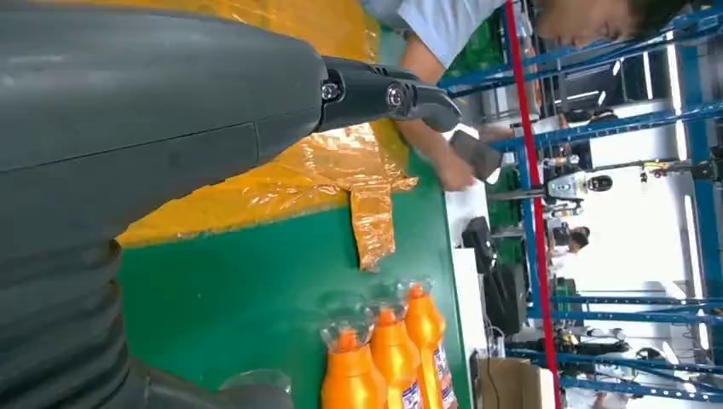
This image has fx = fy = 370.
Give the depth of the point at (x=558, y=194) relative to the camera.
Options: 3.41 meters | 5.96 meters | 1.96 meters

3.41 meters

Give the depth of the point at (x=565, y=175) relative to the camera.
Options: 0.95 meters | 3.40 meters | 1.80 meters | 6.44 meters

3.40 meters

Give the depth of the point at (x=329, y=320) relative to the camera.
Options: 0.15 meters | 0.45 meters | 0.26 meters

0.45 meters

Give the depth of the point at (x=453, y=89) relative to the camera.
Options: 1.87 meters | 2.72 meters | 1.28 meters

2.72 meters

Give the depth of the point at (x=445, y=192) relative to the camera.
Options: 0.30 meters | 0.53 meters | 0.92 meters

0.92 meters

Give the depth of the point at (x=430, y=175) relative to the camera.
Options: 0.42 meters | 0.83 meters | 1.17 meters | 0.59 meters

0.83 meters

